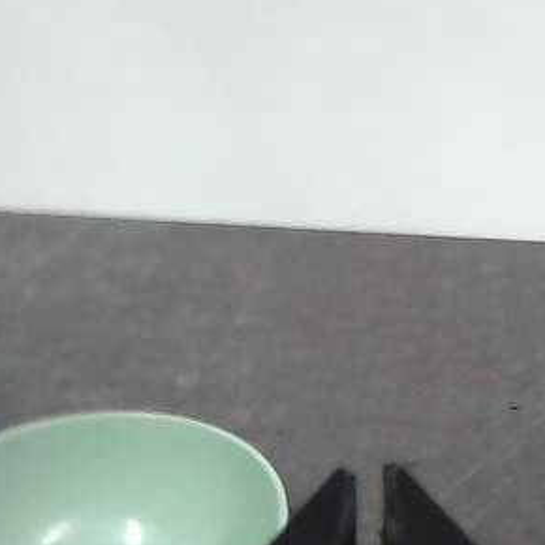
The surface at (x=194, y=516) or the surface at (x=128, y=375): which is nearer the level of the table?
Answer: The surface at (x=128, y=375) is lower.
